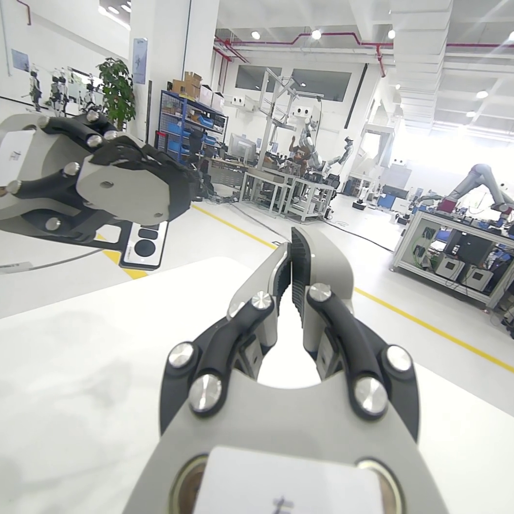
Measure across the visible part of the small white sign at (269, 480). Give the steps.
Actual size ≈ 3.5 cm
Endpoints: (202, 480), (377, 480)
Apparent size = 377 - 202 = 175 px
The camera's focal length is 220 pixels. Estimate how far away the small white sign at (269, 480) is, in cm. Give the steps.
Distance = focal length * actual size / apparent size = 220 * 3.5 / 175 = 4.4 cm
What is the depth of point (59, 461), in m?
0.224
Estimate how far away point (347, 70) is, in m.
5.774
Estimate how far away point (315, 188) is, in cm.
402.2
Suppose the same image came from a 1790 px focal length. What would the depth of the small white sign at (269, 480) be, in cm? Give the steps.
Distance = focal length * actual size / apparent size = 1790 * 3.5 / 175 = 35.8 cm
